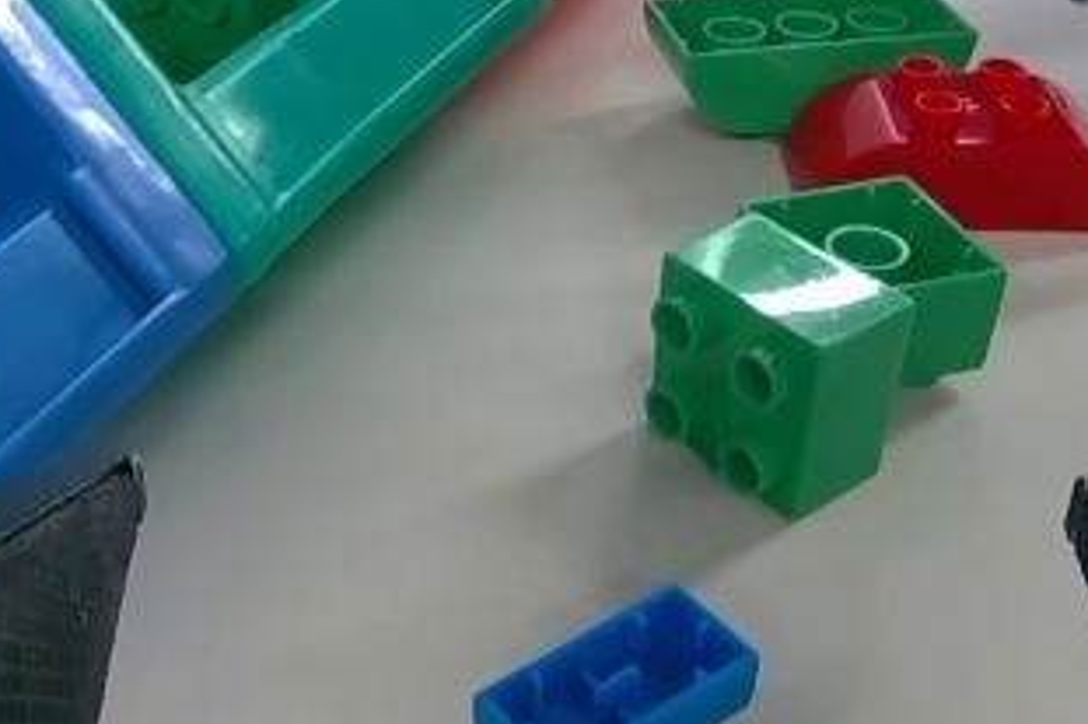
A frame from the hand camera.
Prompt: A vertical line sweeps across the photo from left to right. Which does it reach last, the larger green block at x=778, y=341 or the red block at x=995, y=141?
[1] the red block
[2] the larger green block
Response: [1]

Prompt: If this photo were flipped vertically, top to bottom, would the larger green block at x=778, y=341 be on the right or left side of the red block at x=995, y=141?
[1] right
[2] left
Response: [2]

